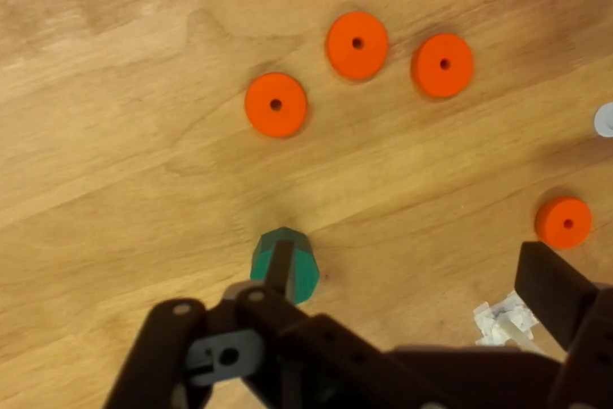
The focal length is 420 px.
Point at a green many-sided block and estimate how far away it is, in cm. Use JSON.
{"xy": [304, 268], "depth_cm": 23.6}
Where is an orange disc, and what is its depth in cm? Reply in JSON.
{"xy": [276, 103], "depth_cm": 24.8}
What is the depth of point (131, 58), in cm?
23.7
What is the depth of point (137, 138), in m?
0.246
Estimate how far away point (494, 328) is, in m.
0.306
